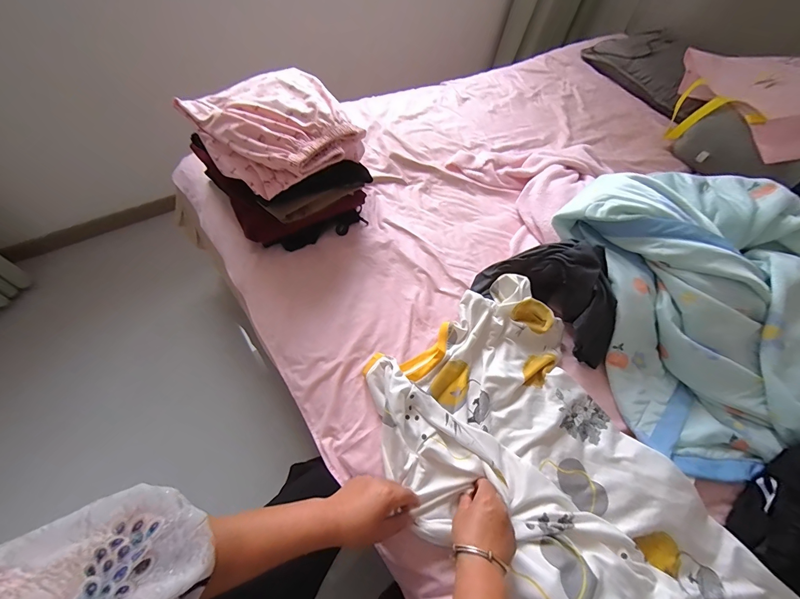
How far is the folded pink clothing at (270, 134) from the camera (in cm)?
65.9
